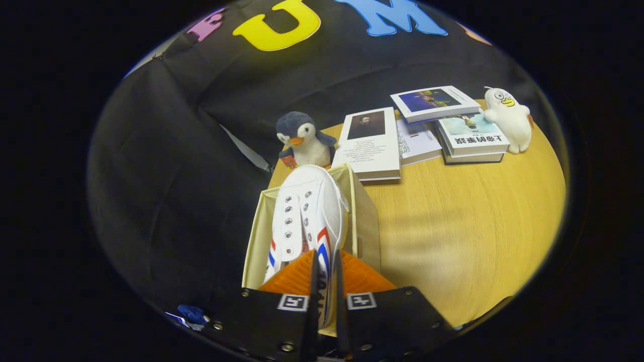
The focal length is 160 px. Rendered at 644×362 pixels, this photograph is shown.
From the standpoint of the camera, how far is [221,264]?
0.638m

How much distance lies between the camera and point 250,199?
916 mm

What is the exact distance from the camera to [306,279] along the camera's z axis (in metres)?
0.092

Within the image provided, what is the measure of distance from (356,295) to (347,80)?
0.731 m

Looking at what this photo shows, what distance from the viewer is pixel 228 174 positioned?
81.1 cm

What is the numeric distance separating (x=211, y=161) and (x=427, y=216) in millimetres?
964

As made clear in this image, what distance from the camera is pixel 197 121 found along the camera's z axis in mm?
631

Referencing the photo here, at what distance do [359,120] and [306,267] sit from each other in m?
0.502

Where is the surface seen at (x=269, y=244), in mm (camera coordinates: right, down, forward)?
(-111, 126, 290)

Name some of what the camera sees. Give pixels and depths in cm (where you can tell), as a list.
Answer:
- round wooden table (453,227): 25.0 cm
- open cream fabric storage box (365,221)

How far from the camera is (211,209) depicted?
27.70 inches

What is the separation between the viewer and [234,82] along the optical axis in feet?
1.749

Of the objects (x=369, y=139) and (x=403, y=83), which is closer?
(x=369, y=139)

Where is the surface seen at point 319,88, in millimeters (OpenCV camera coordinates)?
(-29, -478, 579)

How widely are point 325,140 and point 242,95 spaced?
568 mm

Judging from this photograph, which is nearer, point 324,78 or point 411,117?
point 411,117

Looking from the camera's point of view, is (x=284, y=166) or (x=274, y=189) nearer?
(x=274, y=189)

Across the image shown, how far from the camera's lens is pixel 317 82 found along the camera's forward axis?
55.2 centimetres
